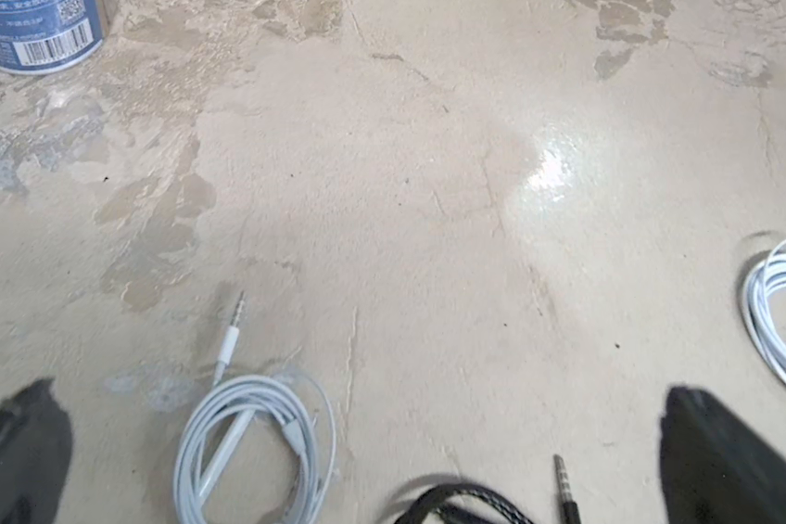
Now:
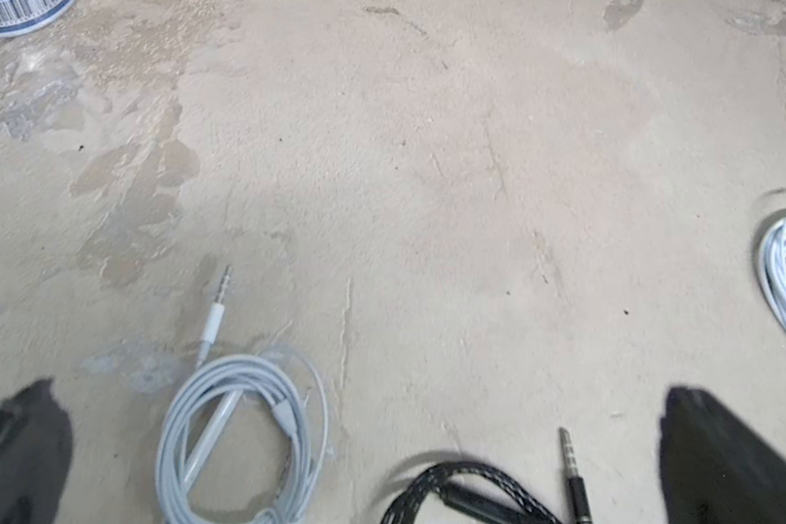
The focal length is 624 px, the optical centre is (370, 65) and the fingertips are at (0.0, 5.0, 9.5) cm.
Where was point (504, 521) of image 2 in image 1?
out of view
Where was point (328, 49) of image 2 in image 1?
[336, 92]
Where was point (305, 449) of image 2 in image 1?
[313, 469]
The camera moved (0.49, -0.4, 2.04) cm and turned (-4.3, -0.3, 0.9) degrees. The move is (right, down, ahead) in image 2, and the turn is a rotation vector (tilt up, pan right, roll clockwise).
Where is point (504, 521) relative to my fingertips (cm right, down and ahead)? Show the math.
Same point in image 1: out of view, so can't triangulate
Depth ≈ 20.0 cm
Right of the camera ≈ 4.3 cm
Down from the camera ≈ 13.7 cm
Offset = (right, down, depth) − fingertips = (4.3, 13.7, 20.0) − (0.0, 5.0, 9.5) = (4.3, 8.7, 10.5) cm
Between the fingers? no
